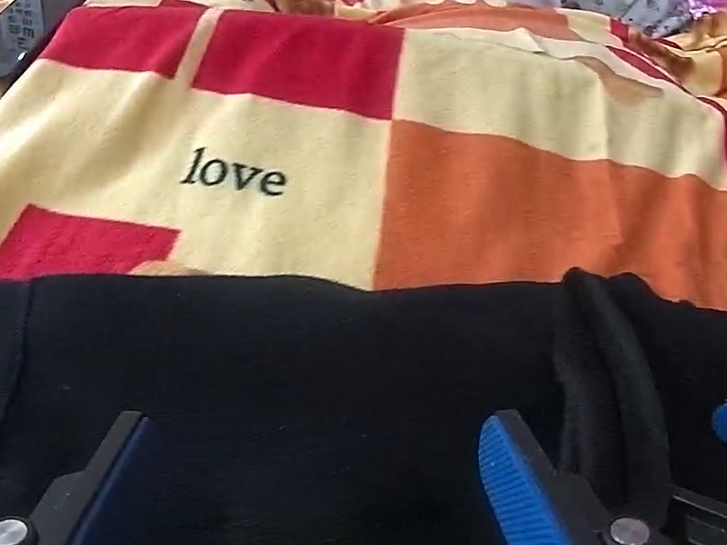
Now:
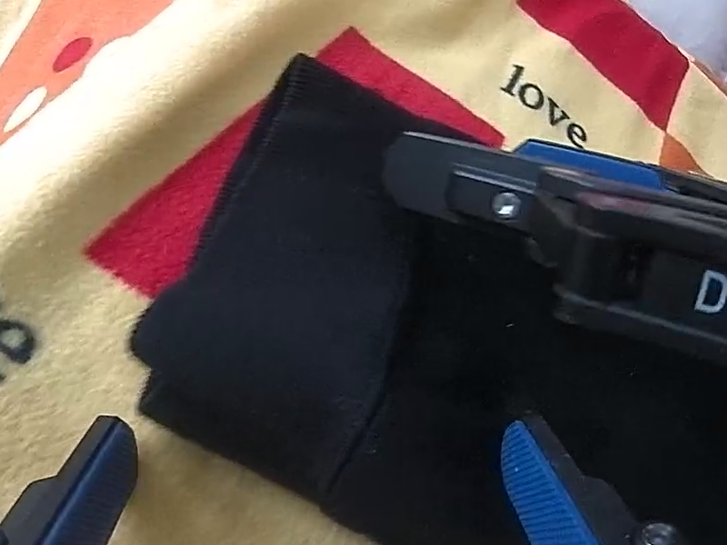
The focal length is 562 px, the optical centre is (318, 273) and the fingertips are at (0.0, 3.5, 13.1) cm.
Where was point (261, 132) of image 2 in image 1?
out of view
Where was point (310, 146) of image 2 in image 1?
out of view
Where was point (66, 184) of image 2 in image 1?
out of view
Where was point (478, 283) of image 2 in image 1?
[61, 413]
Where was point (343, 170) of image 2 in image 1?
out of view
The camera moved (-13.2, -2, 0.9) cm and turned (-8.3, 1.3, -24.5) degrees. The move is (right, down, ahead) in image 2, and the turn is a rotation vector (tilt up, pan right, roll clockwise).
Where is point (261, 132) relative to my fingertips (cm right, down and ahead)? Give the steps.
Match in image 1: out of view, so can't triangulate
Estimated depth ≈ 15.4 cm
Right of the camera = (x − centre x) × depth / focal length = (261 − 318) × 15.4 / 562 = -1.6 cm
Down from the camera = (y − centre y) × depth / focal length = (132 − 273) × 15.4 / 562 = -3.9 cm
Offset = (right, down, depth) − fingertips = (-1.6, -3.9, 15.4) − (0.0, 3.5, 13.1) = (-1.6, -7.4, 2.3) cm
Between the fingers? no
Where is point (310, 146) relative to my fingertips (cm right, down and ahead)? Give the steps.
Match in image 1: out of view, so can't triangulate
Estimated depth ≈ 15.1 cm
Right of the camera = (x − centre x) × depth / focal length = (310 − 318) × 15.1 / 562 = -0.2 cm
Down from the camera = (y − centre y) × depth / focal length = (146 − 273) × 15.1 / 562 = -3.4 cm
Offset = (right, down, depth) − fingertips = (-0.2, -3.4, 15.1) − (0.0, 3.5, 13.1) = (-0.2, -6.9, 2.0) cm
Between the fingers? no
